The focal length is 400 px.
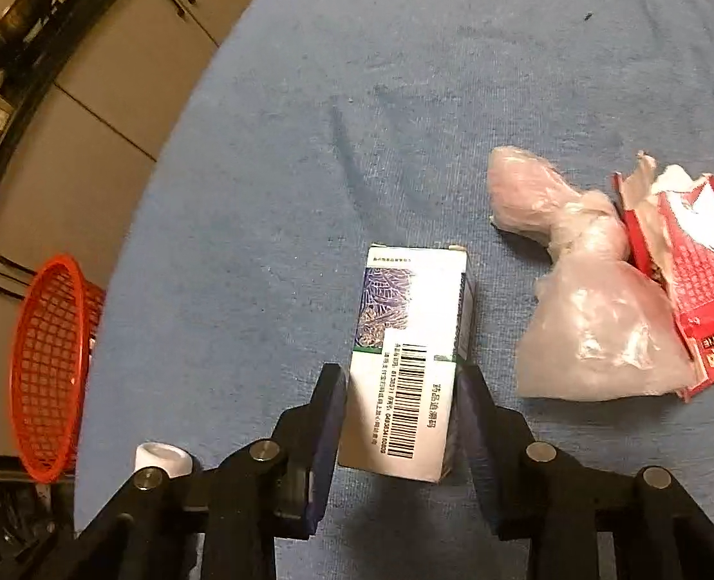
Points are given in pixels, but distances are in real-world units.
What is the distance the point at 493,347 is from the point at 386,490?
7.3 centimetres

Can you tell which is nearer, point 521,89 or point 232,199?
point 521,89

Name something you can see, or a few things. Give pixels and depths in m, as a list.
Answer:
- plastic bag (591, 317): 0.096 m
- small box (411, 363): 0.122 m

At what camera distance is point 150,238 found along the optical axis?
0.24 meters

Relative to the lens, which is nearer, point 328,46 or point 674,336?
point 674,336

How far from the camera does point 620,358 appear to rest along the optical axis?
88mm

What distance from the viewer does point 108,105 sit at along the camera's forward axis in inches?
27.54

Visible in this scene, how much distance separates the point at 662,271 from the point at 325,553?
0.555 feet

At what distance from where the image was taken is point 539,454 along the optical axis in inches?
2.93

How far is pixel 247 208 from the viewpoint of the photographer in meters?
0.21

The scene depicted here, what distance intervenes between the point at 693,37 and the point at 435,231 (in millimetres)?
217

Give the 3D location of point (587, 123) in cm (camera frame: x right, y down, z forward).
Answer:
(11.0, -8.0, 15.5)

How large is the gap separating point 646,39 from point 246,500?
0.28 m

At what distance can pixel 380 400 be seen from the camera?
0.402 feet

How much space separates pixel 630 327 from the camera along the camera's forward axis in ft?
0.29

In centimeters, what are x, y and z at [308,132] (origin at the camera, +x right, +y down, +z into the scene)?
(-3.0, -9.1, 21.5)

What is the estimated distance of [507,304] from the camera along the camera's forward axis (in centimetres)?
14.9
